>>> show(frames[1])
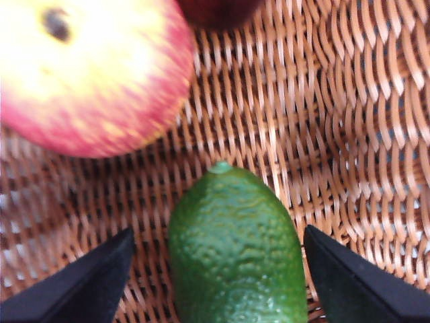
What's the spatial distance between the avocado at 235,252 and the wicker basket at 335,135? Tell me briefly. My estimate is 8.6 centimetres.
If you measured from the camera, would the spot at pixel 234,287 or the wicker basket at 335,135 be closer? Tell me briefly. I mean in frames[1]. The spot at pixel 234,287, it seems.
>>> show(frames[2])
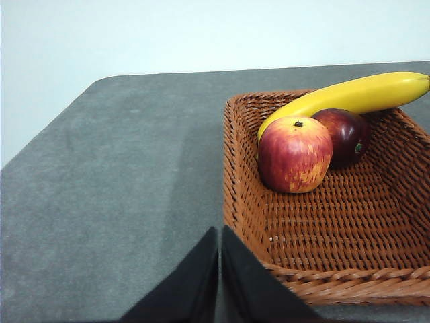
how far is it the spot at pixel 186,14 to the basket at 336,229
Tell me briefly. They're about 54.2 centimetres apart.
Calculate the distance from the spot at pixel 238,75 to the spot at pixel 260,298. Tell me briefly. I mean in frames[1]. 10.4 centimetres
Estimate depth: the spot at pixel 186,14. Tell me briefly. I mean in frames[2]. Maybe 63.1 centimetres.
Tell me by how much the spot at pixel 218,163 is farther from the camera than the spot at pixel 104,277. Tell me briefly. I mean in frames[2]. 13.2 centimetres more distance.
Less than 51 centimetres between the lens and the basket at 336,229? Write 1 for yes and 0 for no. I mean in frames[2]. 1
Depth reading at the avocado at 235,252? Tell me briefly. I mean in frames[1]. Somewhere near 10.4 centimetres.
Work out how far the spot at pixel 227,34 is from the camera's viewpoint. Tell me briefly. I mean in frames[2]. It's about 65.0 centimetres away.
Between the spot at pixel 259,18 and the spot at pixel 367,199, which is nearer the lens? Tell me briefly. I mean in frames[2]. The spot at pixel 367,199 is in front.
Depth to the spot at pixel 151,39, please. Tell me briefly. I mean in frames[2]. The spot at pixel 151,39 sits about 65.8 centimetres away.
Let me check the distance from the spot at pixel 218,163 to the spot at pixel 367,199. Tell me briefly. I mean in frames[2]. Around 17.1 centimetres.
